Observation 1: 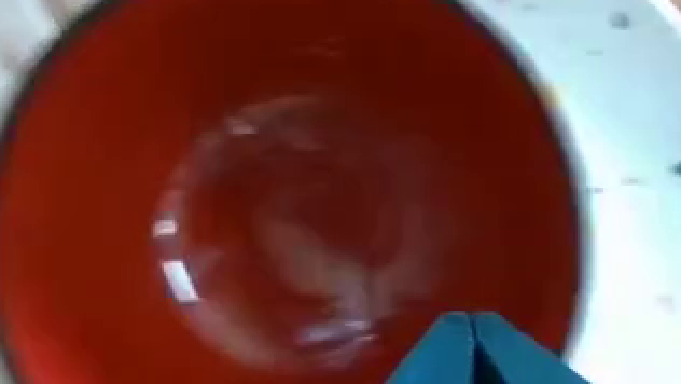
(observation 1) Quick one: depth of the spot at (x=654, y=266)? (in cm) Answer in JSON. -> {"estimate_cm": 18.9}
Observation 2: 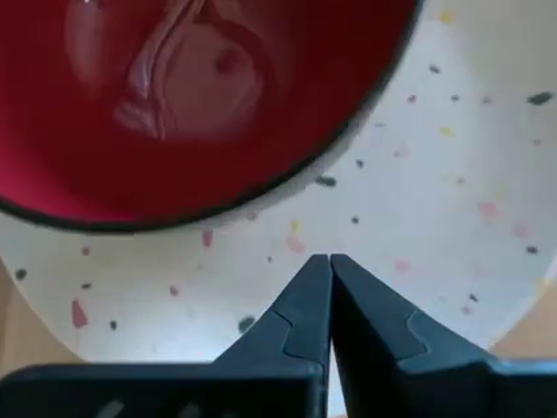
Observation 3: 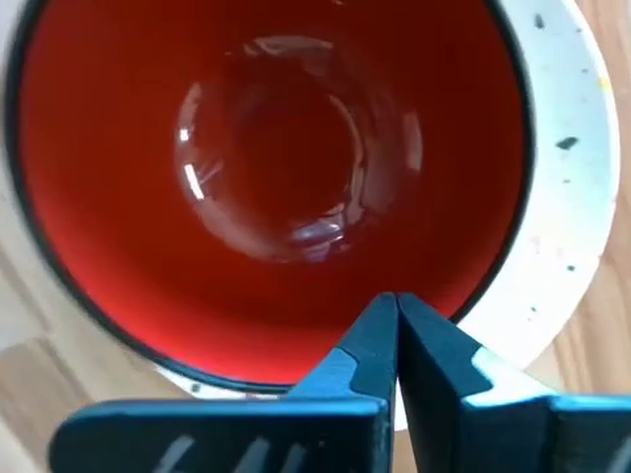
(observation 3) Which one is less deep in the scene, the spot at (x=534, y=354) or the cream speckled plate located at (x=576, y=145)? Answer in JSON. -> {"estimate": "cream speckled plate located at (x=576, y=145)"}
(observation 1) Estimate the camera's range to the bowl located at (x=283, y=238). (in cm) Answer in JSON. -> {"estimate_cm": 19.3}
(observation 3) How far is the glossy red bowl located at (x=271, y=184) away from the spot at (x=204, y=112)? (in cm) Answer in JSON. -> {"estimate_cm": 3.5}
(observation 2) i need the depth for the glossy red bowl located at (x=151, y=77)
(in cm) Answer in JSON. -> {"estimate_cm": 13.6}
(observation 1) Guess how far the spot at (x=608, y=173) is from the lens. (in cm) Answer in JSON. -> {"estimate_cm": 19.1}
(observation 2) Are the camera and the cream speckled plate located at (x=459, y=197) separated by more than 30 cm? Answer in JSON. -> {"estimate": false}
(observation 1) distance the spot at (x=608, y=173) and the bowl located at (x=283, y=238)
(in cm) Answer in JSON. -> {"estimate_cm": 9.2}
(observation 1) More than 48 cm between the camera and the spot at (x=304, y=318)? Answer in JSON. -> {"estimate": false}
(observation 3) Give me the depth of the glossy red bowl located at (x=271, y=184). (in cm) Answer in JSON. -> {"estimate_cm": 16.8}
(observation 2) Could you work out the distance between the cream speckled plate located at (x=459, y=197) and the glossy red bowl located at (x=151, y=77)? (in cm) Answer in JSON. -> {"estimate_cm": 10.3}
